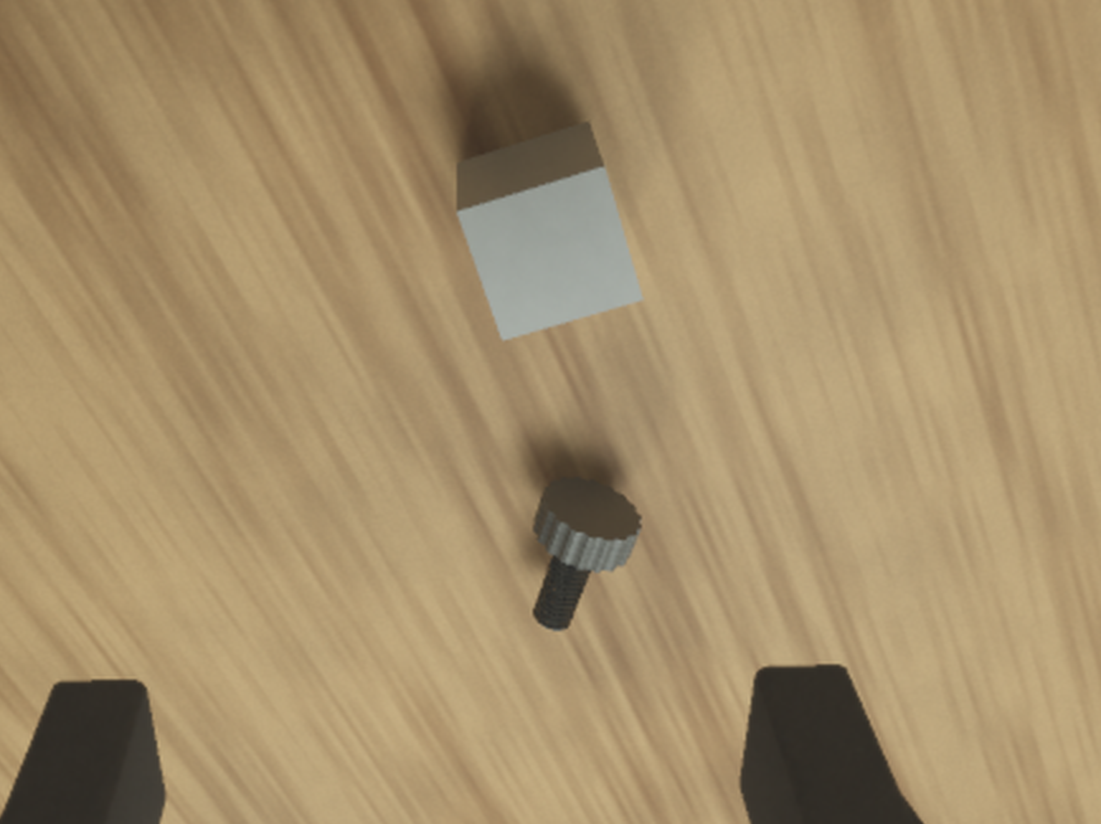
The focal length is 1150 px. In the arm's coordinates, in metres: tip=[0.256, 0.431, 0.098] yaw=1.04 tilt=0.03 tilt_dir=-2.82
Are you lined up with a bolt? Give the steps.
Bolt: at (579, 543)
Spot straight below the gripper: (456, 351)
Offset right in the image ~ 0.022 m
Offset up in the image ~ -0.030 m
Image right, in the arm's axes = (cos(yaw), sin(yaw)) = (cos(1.04), sin(1.04)) = (0.506, 0.862)
Image up, in the arm's axes = (-sin(yaw), cos(yaw)) = (-0.862, 0.506)
Move = offset right * image right + offset up * image up = 0.022 * (0.506, 0.862) + (-0.030) * (-0.862, 0.506) = (0.037, 0.004) m
Target = tip + move = (0.256, 0.431) + (0.037, 0.004) = (0.293, 0.435) m
Distance to move = sqrt(0.037**2 + 0.004**2) = 0.037 m
Lined up (within 0.02 m)? 0.037 >= 0.02, so no
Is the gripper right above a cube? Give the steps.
Cube: at (546, 231)
Spot straight below the gripper: (456, 351)
Offset right in the image ~ 0.014 m
Offset up in the image ~ 0.033 m
Image right, in the arm's axes = (cos(yaw), sin(yaw)) = (cos(1.04), sin(1.04)) = (0.506, 0.862)
Image up, in the arm's axes = (-sin(yaw), cos(yaw)) = (-0.862, 0.506)
Move = offset right * image right + offset up * image up = 0.014 * (0.506, 0.862) + 0.033 * (-0.862, 0.506) = (-0.021, 0.029) m
Target = tip + move = (0.256, 0.431) + (-0.021, 0.029) = (0.235, 0.460) m
Distance to move = sqrt((-0.021)**2 + 0.029**2) = 0.036 m
Lined up (within 0.02 m)? 0.036 >= 0.02, so no
